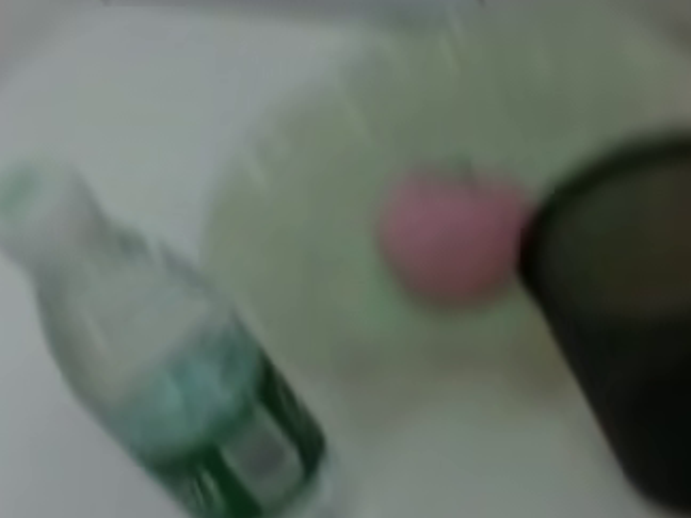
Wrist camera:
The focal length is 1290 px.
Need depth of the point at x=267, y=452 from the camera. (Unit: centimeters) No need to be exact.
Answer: 43 centimeters
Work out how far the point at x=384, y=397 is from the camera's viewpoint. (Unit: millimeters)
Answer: 493 millimeters
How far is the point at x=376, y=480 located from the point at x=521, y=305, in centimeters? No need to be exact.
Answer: 9 centimeters
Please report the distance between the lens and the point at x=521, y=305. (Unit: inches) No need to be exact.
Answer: 20 inches
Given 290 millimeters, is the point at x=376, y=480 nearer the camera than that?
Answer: no
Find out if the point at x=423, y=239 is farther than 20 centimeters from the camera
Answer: yes
